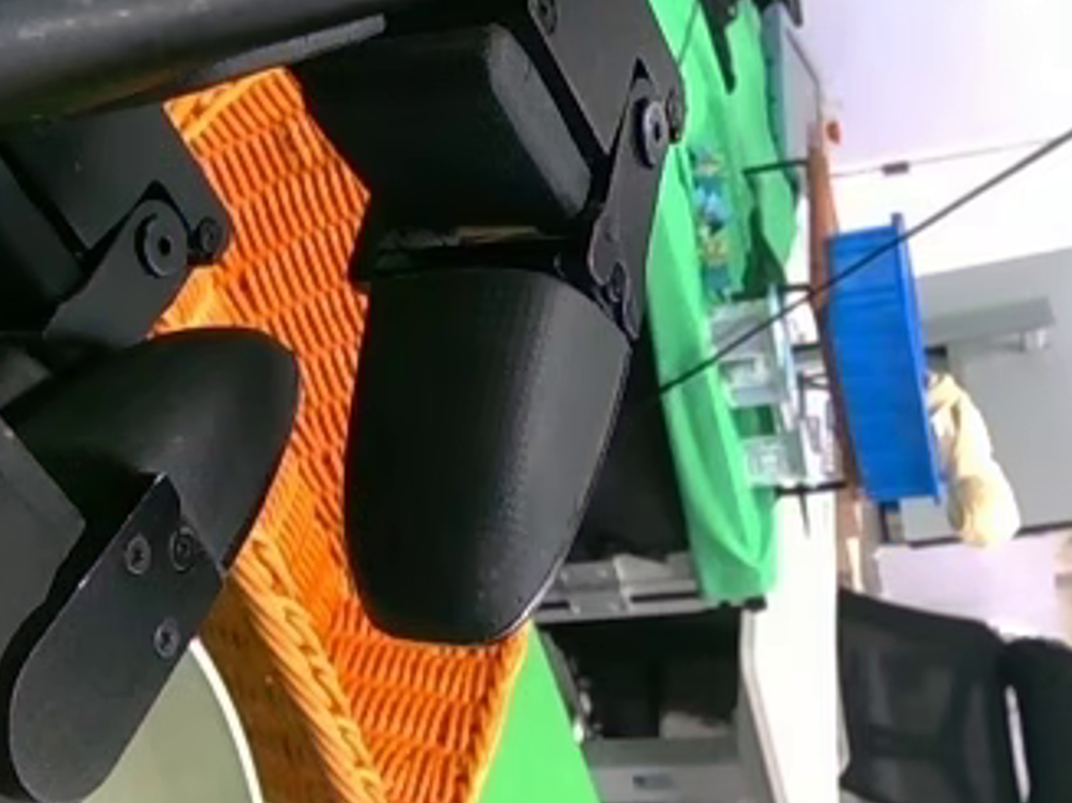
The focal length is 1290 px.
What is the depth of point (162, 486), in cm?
10.3
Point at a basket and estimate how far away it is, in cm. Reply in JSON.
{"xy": [355, 755], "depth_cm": 41.3}
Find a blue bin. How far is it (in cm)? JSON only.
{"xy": [873, 313], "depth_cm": 118.5}
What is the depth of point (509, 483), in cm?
11.3
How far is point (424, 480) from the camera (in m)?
0.115
